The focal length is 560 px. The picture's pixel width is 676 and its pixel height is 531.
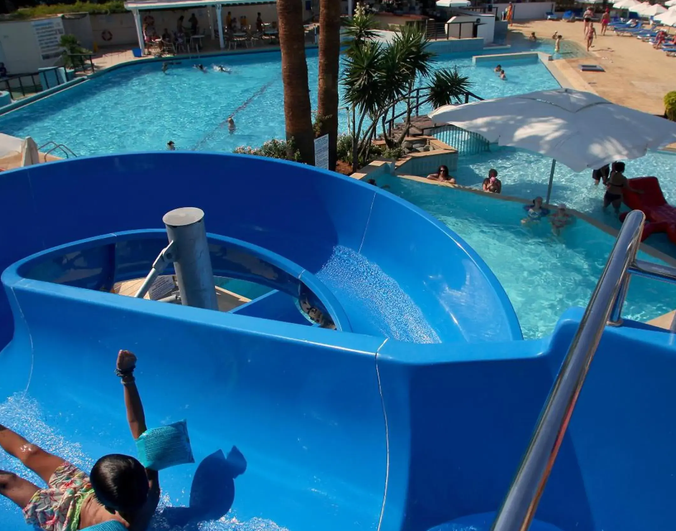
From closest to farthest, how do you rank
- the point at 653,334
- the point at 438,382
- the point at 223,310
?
the point at 653,334, the point at 438,382, the point at 223,310

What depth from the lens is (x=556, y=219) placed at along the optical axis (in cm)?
951

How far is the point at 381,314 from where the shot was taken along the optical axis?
648 cm

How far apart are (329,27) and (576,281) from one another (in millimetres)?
6653

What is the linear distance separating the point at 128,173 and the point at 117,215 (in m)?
0.63

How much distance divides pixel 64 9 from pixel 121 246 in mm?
29911

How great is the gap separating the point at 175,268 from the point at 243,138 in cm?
1281

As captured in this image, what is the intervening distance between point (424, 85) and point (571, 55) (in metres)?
7.56

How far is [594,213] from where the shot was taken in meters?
11.0

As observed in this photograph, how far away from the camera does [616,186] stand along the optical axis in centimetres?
1058

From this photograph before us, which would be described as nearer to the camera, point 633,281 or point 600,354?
point 600,354

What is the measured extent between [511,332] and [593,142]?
18.4 ft

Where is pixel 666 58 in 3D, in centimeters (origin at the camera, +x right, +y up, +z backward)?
(1468, 928, -2593)

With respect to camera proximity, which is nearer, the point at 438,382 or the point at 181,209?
the point at 438,382

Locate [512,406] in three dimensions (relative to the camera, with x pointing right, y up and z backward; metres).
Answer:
(0.99, -0.80, -3.25)

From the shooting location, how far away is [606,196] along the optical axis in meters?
10.7

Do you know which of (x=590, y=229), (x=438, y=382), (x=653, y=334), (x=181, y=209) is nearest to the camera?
(x=653, y=334)

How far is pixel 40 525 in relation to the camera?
11.6 feet

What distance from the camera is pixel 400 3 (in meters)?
35.5

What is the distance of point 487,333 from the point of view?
16.0 ft

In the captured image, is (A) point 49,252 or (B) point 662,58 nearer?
(A) point 49,252

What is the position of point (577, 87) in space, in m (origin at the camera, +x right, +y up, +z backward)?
(8.34, 6.22, -20.07)

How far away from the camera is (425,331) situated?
235 inches
